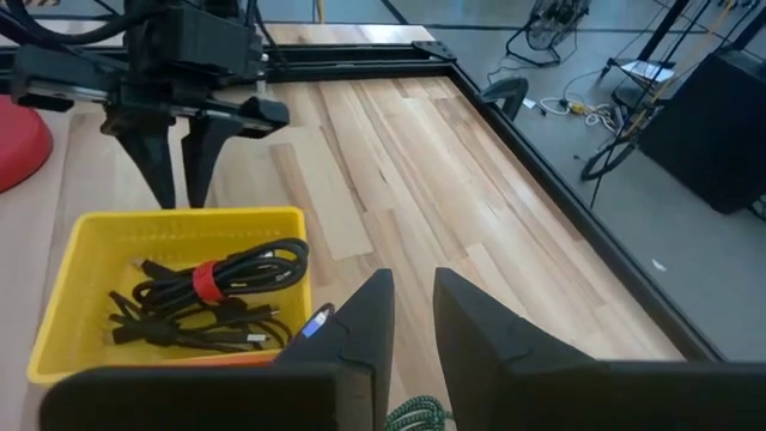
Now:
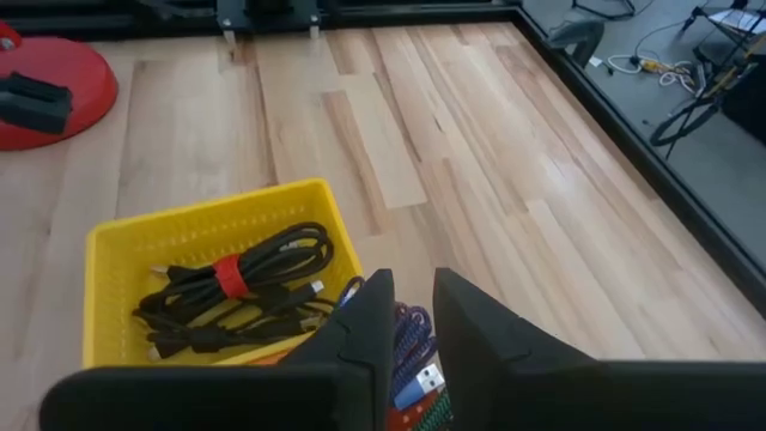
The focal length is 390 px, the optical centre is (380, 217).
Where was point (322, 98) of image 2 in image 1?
[269, 151]
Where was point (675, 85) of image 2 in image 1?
[599, 125]
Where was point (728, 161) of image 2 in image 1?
[647, 192]
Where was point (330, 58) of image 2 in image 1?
hidden
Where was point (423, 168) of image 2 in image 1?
[368, 218]
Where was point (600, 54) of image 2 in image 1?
[533, 97]
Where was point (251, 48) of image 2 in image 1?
hidden
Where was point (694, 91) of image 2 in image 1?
[615, 130]
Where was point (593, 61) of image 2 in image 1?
[527, 105]
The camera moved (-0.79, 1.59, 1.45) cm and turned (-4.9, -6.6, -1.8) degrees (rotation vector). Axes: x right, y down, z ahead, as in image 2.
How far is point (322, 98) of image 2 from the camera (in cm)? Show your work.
In image 1: (269, 151)
Lens distortion: small
Without the rotation = (269, 151) rotated by (4.9, 6.6, 1.8) degrees = (317, 115)
Disparity in y = 115 − 98 = 17 px
Pixels from centre = 115 − 217 = -102 px
Depth = (focal length × move down − pixels from centre × move ahead) ÷ disparity = (390 × 1.59 − (-102) × 1.45) ÷ 17 = (620.1 − (-147.9)) ÷ 17 = 768 ÷ 17 = 45.2 cm
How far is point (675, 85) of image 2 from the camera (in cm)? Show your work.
In image 1: (599, 125)
Lens distortion: small
Without the rotation = (599, 125) rotated by (4.9, 6.6, 1.8) degrees = (673, 89)
Disparity in y = 89 − 85 = 4 px, too small to triangulate
Depth by eye ≈ 215.7 cm
